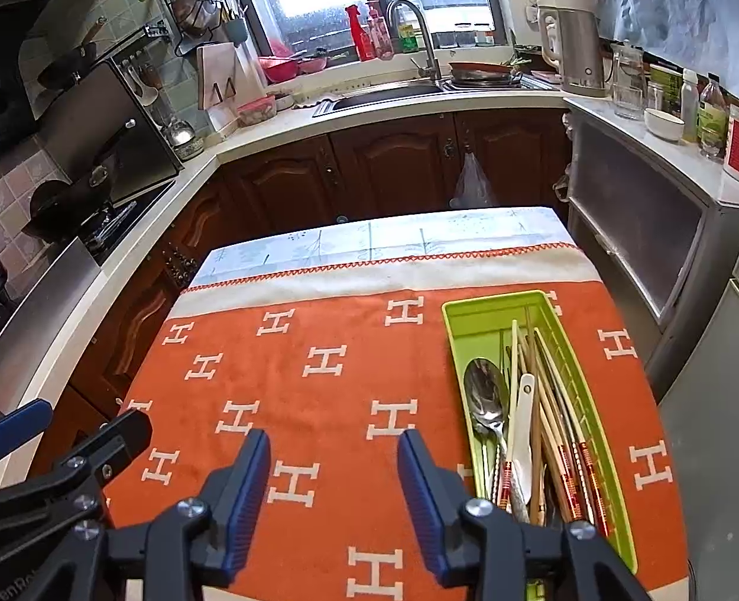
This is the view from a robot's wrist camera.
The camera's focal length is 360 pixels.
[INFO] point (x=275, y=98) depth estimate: 49.0 inches
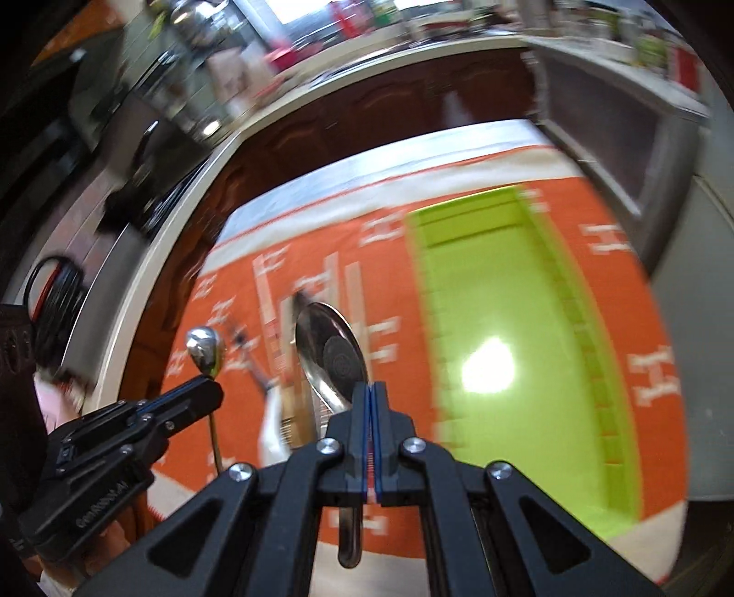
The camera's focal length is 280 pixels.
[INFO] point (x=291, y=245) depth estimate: 15.7 inches
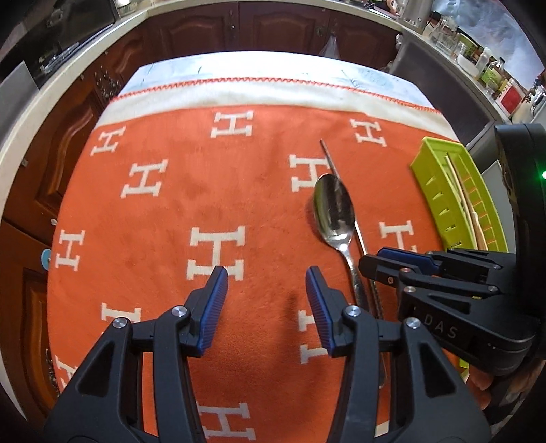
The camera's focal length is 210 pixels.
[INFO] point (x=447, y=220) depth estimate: 6.8 inches
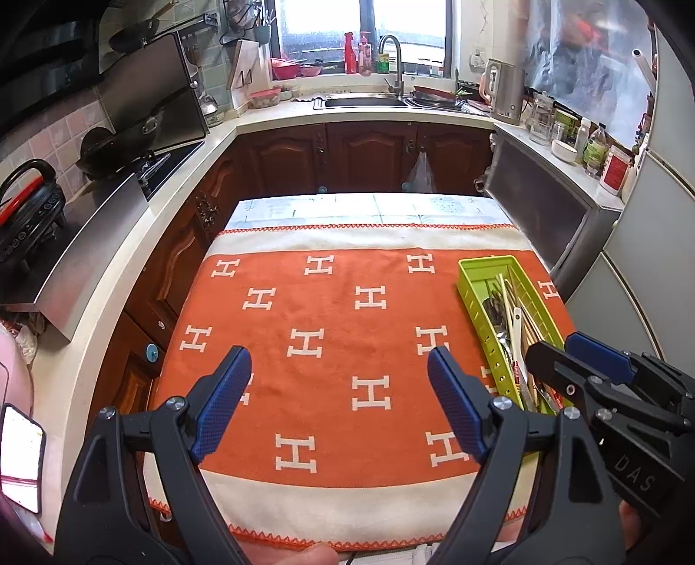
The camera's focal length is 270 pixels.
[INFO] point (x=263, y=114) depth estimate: 37.2 inches
